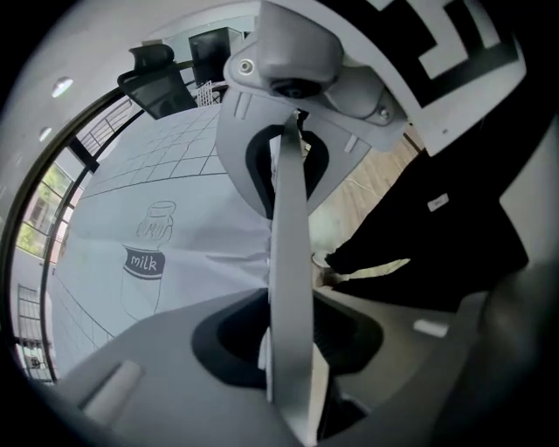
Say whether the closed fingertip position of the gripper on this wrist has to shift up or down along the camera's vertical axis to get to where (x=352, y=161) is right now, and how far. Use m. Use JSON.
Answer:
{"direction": "up", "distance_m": 0.096}

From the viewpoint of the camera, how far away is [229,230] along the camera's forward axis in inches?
5.85

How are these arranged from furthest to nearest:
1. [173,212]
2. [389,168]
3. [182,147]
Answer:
1. [389,168]
2. [182,147]
3. [173,212]

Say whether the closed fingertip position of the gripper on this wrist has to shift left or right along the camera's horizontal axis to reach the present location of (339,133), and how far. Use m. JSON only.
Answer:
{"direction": "right", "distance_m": 0.025}

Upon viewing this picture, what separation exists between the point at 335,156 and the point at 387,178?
5.846 feet

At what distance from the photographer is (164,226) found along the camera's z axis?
0.480 ft

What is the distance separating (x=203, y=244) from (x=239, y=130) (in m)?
0.13

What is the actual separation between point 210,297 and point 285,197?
0.408 ft

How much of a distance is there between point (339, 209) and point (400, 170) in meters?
1.33

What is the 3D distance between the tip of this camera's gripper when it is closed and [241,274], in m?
0.05

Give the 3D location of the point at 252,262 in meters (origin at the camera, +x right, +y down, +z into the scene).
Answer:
(-0.030, 0.040, 0.130)

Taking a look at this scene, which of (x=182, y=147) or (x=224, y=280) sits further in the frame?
(x=182, y=147)

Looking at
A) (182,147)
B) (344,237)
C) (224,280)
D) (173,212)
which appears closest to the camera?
(224,280)

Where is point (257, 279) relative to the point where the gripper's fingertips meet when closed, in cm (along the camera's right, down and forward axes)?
(-3.3, 0.3, 1.3)

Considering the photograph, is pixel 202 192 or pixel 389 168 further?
pixel 389 168

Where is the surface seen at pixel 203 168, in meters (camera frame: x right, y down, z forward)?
(-0.133, -0.093, 0.194)

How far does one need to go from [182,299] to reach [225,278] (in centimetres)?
5.7

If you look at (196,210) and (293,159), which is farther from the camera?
(196,210)

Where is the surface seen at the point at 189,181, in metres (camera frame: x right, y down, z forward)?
(-0.151, -0.069, 0.182)

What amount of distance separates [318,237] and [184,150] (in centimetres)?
91.0

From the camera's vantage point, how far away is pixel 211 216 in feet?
0.51

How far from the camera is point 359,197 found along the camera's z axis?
1129 mm

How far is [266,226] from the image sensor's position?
0.15 metres

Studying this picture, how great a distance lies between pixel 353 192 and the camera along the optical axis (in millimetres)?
1153

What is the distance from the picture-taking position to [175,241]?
0.454ft

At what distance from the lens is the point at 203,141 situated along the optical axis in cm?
23.1

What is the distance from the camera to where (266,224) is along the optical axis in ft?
0.50
